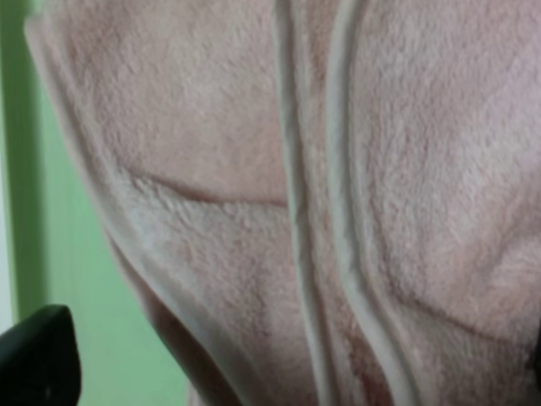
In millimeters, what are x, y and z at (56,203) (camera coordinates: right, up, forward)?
(-79, 0, 211)

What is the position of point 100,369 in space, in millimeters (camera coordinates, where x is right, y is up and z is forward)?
(-62, -61, 211)

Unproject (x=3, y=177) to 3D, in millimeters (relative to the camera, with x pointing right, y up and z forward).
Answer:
(-100, 10, 215)

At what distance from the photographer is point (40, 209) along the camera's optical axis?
21.3 centimetres

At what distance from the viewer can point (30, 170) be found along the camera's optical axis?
0.699ft

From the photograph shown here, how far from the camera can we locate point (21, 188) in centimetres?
21.4

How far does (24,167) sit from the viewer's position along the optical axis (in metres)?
0.213

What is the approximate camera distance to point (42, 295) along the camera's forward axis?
21.4 centimetres

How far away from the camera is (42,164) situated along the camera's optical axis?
8.34 inches

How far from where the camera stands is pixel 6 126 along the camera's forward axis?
214 millimetres

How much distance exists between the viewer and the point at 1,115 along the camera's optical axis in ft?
0.702

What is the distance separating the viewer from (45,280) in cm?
21.4
